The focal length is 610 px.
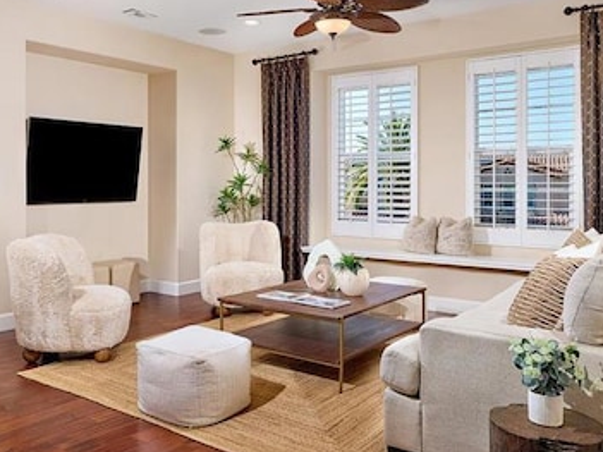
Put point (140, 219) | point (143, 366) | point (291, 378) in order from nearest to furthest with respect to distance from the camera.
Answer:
point (143, 366), point (291, 378), point (140, 219)

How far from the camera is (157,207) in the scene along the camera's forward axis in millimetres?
6991

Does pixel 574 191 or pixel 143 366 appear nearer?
pixel 143 366

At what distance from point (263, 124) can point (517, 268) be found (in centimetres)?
321

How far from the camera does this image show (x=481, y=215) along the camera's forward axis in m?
6.28

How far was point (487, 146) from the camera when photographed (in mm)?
6190

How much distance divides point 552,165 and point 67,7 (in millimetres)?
4678

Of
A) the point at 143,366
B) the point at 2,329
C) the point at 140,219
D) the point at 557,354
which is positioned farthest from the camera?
the point at 140,219

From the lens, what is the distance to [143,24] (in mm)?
6004

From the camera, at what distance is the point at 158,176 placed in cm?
695

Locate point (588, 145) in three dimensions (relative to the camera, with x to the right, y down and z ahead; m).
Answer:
(2.38, -0.69, 5.40)

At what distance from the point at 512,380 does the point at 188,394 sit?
1593 millimetres

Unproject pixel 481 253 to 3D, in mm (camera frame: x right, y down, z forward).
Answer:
(1743, 258, 6266)

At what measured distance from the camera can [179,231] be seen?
6844mm

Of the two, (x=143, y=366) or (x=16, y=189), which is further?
(x=16, y=189)

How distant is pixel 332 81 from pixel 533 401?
17.4 ft

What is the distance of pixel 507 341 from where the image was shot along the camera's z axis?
8.64ft

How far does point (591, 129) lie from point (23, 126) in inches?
192

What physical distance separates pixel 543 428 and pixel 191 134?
17.6ft

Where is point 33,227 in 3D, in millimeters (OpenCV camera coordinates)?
(-2646, 20, 5791)

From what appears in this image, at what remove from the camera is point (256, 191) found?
7411mm

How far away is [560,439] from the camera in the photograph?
88.2 inches

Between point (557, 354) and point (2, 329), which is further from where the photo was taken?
point (2, 329)
